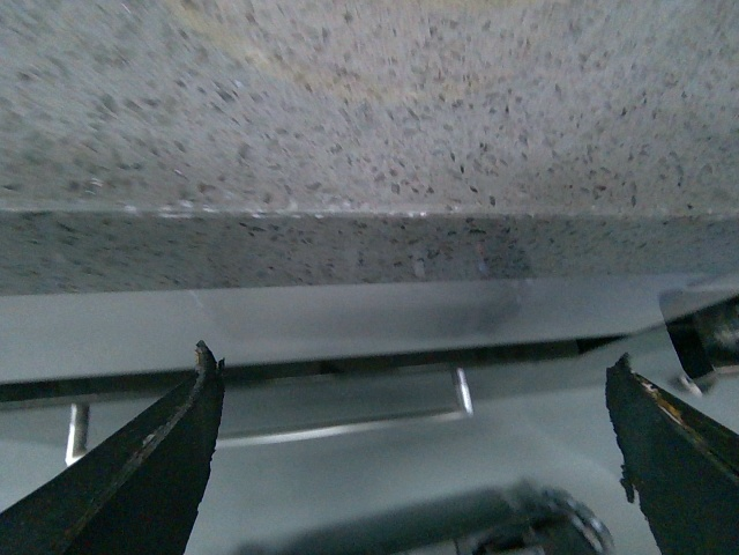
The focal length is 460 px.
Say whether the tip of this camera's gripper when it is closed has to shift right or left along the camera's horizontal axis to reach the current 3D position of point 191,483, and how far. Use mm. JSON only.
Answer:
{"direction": "left", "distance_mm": 42}

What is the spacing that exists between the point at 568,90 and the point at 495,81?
2.3cm

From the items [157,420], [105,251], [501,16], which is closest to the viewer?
[157,420]

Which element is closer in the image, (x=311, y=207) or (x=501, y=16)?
(x=311, y=207)

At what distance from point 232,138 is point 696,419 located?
0.109m

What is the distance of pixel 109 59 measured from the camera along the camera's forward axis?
10.6 centimetres

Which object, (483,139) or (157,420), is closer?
(157,420)

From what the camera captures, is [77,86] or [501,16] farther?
[501,16]

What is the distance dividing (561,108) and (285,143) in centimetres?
7.9

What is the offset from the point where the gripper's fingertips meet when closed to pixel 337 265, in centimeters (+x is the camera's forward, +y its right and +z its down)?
(1.7, -1.7, -2.6)

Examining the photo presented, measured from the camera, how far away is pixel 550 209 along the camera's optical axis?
115 millimetres

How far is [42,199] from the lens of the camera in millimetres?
93

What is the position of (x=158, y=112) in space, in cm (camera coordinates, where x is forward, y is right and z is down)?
(10.5, -4.8, -3.9)

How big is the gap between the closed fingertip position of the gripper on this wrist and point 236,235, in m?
0.050

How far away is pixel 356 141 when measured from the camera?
0.112 m

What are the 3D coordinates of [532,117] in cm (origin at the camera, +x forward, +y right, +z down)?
(12.7, 4.5, -4.6)

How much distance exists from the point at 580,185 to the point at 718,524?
0.080 meters

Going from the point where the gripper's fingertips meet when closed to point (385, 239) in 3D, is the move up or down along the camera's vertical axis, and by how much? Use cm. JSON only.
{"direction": "up", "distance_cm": 3.2}

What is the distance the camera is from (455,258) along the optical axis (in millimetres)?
123

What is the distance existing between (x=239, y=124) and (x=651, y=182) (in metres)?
0.111

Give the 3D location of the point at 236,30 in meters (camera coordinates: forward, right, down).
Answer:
(0.117, -0.034, -0.065)

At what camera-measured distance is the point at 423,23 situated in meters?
0.129

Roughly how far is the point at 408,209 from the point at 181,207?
0.163 feet

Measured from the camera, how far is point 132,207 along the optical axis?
0.310ft

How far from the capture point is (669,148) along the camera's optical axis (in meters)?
0.134

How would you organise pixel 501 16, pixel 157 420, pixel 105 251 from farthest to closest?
pixel 501 16
pixel 105 251
pixel 157 420

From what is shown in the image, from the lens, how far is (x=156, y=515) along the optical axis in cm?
7.4
